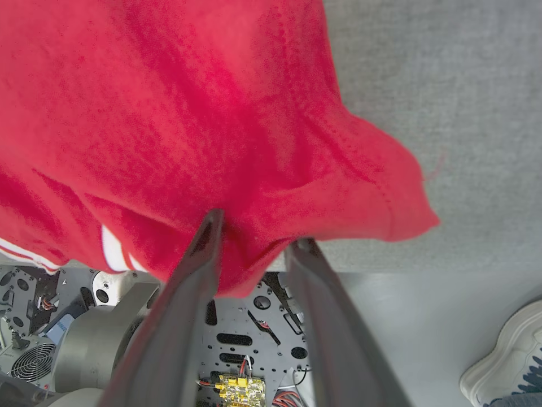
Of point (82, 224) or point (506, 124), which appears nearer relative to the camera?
point (506, 124)

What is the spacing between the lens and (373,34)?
10.3 centimetres

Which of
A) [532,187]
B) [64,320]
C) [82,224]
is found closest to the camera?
[532,187]

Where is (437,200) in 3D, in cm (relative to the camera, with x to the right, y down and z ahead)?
(7.5, -0.1, 13.0)

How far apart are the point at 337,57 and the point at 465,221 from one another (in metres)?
0.10

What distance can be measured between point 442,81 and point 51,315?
0.68 meters

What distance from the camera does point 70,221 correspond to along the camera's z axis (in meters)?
0.15

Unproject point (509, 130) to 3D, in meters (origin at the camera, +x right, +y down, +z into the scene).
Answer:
(0.096, -0.029, 0.114)

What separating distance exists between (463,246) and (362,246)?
0.158ft

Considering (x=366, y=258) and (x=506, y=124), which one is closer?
(x=506, y=124)

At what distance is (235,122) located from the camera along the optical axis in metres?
0.10

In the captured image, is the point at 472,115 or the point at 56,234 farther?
the point at 56,234

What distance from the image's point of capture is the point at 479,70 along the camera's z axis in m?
0.11

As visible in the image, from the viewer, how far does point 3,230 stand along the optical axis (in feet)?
0.54

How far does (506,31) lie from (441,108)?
0.03m

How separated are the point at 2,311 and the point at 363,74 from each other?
67.4cm

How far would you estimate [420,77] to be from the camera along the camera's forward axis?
0.11m

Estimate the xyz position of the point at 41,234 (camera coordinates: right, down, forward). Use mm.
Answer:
(-140, 19, 155)

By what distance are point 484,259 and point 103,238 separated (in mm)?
205

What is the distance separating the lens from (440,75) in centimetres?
10.7

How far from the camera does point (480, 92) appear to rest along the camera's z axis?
0.358 ft

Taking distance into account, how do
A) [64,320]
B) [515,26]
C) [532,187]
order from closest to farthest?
[515,26] < [532,187] < [64,320]

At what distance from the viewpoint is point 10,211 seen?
0.493 feet
